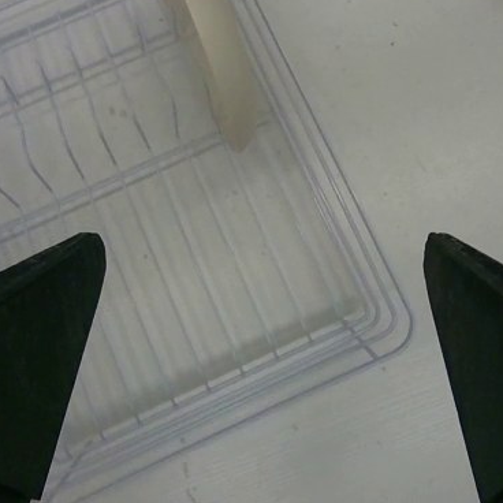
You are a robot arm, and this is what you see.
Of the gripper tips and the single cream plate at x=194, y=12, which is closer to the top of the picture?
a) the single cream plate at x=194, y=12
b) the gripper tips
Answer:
a) the single cream plate at x=194, y=12
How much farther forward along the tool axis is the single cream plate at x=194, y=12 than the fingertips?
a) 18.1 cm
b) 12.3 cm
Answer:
a) 18.1 cm
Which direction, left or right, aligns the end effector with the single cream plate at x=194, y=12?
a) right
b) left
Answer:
b) left
